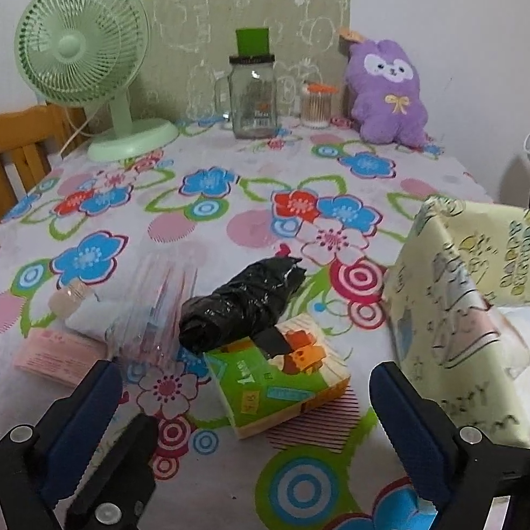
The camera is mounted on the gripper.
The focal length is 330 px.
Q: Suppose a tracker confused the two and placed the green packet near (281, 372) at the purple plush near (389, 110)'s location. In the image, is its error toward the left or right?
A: right
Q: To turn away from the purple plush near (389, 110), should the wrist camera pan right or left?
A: left
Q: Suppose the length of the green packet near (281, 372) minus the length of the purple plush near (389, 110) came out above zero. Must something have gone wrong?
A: yes
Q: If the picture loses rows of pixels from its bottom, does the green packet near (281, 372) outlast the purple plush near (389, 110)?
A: no
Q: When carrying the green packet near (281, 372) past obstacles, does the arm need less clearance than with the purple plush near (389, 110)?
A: yes
